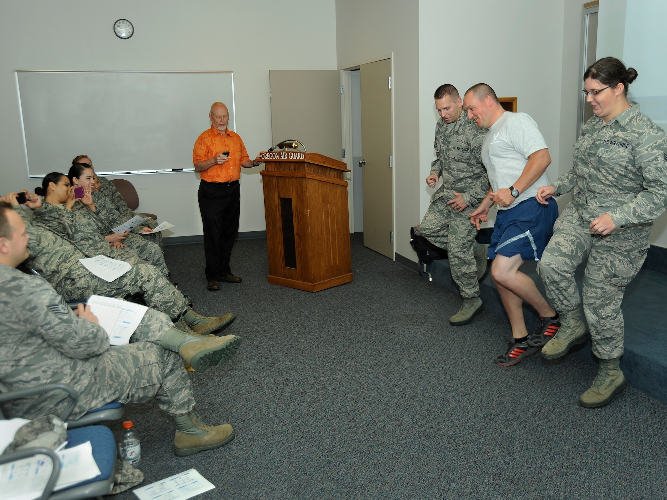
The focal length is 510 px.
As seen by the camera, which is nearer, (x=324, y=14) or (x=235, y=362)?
(x=235, y=362)

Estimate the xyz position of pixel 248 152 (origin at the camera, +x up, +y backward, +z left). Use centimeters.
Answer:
(129, -680, 113)

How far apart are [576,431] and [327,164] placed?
114 inches

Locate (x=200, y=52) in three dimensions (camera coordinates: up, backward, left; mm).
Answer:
(2514, -6490, 1691)

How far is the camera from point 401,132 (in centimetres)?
514

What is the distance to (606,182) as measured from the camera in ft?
7.92

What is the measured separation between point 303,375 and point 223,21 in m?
5.19

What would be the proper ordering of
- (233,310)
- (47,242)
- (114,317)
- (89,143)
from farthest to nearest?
(89,143), (233,310), (47,242), (114,317)

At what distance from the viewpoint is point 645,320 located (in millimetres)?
2988

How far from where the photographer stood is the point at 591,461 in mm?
2104

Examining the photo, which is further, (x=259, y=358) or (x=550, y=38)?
(x=550, y=38)

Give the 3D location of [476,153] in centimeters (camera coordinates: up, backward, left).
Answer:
(67, -352, -99)

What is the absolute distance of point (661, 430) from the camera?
90.1 inches

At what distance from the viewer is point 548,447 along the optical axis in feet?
7.26

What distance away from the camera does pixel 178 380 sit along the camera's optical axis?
2.16 meters

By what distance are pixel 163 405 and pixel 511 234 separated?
201cm

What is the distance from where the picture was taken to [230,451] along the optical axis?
7.54ft

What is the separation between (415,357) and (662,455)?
137cm

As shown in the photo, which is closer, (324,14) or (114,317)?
(114,317)

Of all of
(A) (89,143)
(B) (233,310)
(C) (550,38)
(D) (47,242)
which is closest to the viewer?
(D) (47,242)

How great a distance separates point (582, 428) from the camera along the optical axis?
233cm

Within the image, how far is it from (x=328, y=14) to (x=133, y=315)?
19.0ft

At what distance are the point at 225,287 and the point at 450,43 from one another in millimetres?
3056
